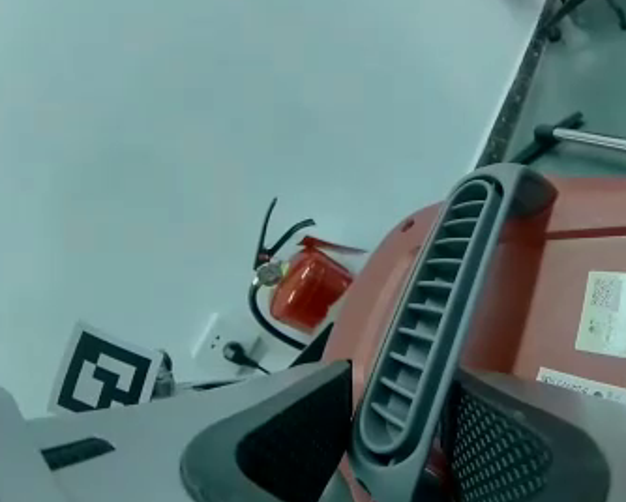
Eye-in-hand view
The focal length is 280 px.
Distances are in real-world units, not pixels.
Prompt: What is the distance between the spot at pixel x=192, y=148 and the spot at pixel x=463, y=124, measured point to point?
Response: 698 millimetres

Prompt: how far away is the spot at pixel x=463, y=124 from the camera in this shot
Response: 686 millimetres

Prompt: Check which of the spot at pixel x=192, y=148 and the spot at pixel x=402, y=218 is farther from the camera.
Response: the spot at pixel x=402, y=218

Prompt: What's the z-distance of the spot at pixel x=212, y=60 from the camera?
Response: 485 millimetres

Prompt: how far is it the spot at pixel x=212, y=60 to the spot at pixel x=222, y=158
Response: 193 millimetres

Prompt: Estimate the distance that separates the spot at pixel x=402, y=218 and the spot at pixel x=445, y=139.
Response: 268 millimetres

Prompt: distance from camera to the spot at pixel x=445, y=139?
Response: 667 millimetres

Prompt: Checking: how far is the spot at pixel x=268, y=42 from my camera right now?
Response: 511 millimetres

